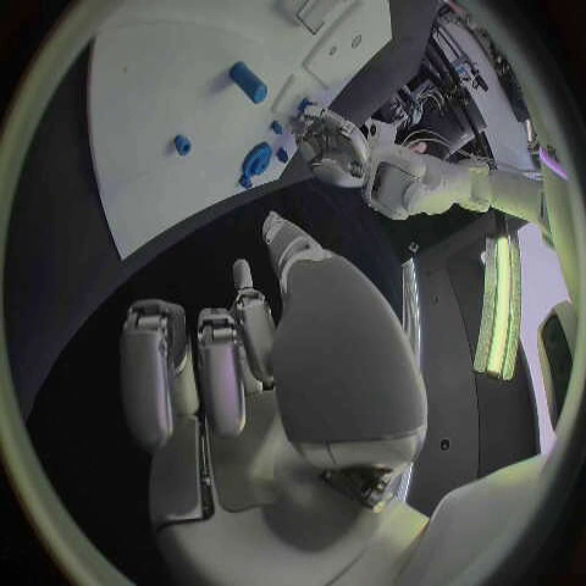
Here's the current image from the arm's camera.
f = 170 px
Which is the more faraway one, the point at column 350, row 210 or the point at column 161, row 248? point at column 350, row 210
Which is the more faraway one, the point at column 352, row 214 or the point at column 415, row 261? point at column 415, row 261
Which is the more faraway one, the point at column 161, row 139 or the point at column 436, row 274? point at column 436, row 274
Range to the point at column 231, row 122? (Unit: feet) Digits only. 0.5
